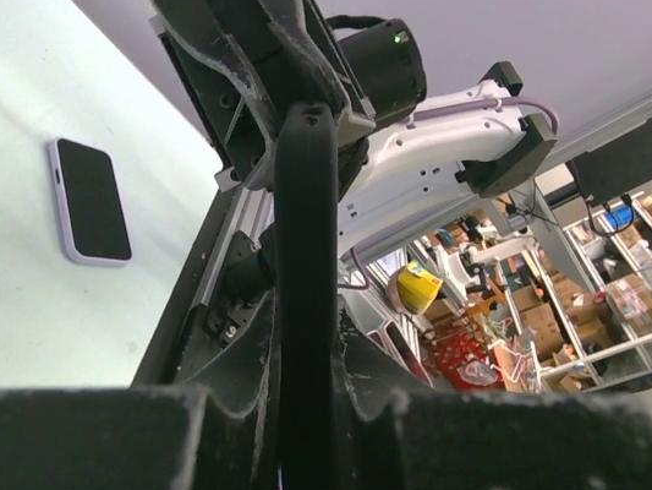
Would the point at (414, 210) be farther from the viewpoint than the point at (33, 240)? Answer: yes
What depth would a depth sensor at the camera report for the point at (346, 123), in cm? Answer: 18.9 centimeters
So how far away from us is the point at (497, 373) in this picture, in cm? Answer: 389.8 centimeters
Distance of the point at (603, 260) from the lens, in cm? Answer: 436.7 centimeters
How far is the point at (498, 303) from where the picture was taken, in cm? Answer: 423.6 centimeters
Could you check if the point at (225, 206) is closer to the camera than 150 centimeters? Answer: yes
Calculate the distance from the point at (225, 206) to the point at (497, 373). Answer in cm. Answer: 365.8 centimeters
